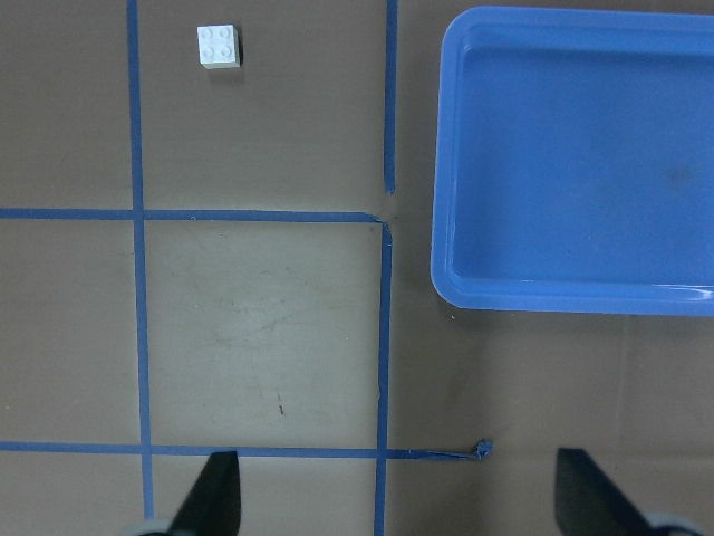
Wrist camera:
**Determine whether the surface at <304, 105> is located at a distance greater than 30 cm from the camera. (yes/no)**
yes

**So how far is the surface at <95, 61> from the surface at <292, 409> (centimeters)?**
38.4 cm

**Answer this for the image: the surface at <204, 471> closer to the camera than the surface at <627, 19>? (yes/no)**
yes

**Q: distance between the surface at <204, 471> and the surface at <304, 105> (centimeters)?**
41.1 cm

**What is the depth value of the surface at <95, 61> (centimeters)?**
48.4 cm

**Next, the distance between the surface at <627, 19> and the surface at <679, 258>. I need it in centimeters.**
22.7 cm

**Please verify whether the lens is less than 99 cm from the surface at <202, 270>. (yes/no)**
yes

